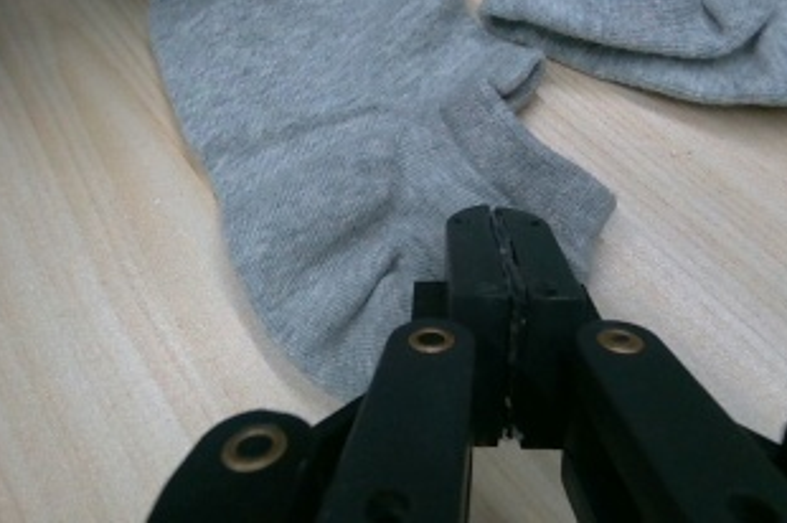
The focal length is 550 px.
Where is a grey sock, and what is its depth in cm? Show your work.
Pixel: (343, 85)
Endpoints: (215, 186), (503, 42)
Apparent size = sqrt((503 - 215)^2 + (186 - 42)^2) = 322 px
Real size ≈ 7.5 cm
Distance from the camera = focal length * real size / apparent size = 550 * 7.5 / 322 = 12.8 cm
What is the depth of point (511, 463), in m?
0.101
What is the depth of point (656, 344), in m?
0.066
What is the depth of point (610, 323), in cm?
7.0
